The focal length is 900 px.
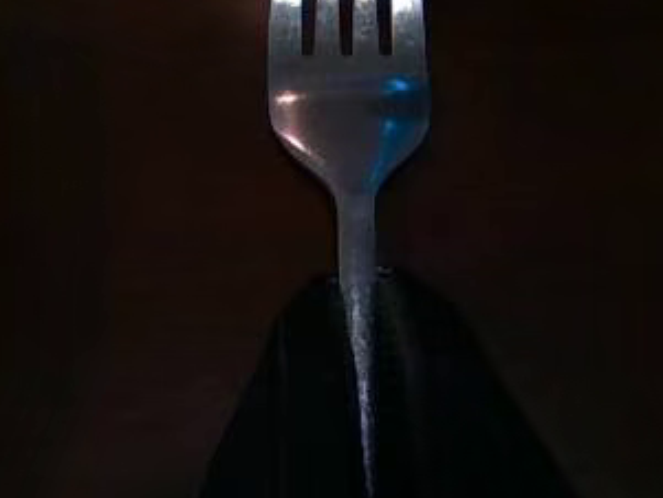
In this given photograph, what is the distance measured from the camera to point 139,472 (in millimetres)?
104

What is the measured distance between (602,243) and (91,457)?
0.069 metres

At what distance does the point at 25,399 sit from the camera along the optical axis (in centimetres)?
11.0

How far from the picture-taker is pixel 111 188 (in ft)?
0.411

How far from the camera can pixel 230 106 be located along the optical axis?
130 millimetres

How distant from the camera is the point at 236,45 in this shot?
13.0 centimetres

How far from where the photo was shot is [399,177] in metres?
0.124

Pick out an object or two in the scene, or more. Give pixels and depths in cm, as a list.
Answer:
- silver fork (349, 87): 12.3 cm

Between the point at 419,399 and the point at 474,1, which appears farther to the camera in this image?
the point at 474,1

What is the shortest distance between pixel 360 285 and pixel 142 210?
32 mm

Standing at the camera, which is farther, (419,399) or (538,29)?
(538,29)

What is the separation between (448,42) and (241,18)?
0.032 metres

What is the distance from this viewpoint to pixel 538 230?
4.75 inches

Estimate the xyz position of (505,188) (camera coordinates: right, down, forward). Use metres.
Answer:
(0.023, -0.008, 0.123)

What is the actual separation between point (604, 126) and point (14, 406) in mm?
84

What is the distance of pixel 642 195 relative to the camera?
0.123 meters

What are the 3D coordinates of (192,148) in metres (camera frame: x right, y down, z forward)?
(-0.020, -0.014, 0.128)
